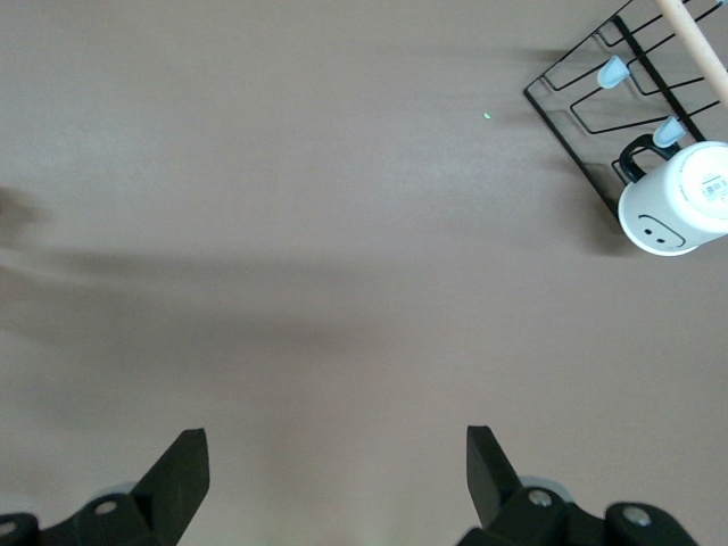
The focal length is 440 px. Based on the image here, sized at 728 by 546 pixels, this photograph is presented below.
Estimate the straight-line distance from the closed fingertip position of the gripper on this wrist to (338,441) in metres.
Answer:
0.492

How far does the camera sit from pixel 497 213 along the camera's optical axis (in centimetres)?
56.0

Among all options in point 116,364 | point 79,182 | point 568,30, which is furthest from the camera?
point 116,364

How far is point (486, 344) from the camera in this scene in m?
0.588

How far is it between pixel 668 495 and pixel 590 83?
22.22 inches

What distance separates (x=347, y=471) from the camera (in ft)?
2.062

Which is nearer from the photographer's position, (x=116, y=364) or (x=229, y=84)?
(x=229, y=84)

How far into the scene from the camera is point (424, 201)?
562 mm

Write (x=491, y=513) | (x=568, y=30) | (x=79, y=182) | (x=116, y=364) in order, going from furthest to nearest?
(x=116, y=364) > (x=79, y=182) > (x=568, y=30) > (x=491, y=513)

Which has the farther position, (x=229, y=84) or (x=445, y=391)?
(x=445, y=391)

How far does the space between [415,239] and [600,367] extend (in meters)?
0.302

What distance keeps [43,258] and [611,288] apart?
2.505 feet

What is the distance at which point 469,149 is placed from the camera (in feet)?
1.800

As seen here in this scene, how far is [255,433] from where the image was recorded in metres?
0.625

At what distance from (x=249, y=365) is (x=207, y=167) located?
0.272m

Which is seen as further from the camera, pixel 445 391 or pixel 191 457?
pixel 445 391

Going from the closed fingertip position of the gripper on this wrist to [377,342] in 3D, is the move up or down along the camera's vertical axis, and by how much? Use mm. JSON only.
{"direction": "down", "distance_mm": 32}

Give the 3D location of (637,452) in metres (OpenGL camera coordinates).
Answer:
(0.372, -0.244, -0.599)

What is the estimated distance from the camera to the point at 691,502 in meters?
0.607

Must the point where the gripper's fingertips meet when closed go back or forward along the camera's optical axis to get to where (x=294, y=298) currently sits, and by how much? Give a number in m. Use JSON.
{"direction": "forward", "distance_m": 0.427}

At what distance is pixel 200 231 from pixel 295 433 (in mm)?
310

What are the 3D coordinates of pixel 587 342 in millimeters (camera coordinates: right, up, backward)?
(292, -90, -580)

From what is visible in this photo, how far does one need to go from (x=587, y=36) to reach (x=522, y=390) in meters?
0.449

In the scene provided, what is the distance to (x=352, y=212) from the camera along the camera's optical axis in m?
0.568

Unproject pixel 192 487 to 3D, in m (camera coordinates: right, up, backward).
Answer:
(-0.054, -0.067, -0.137)

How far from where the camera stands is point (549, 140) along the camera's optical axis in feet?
1.780

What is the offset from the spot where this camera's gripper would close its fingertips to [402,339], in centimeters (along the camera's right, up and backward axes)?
(5.8, -2.7, -42.9)
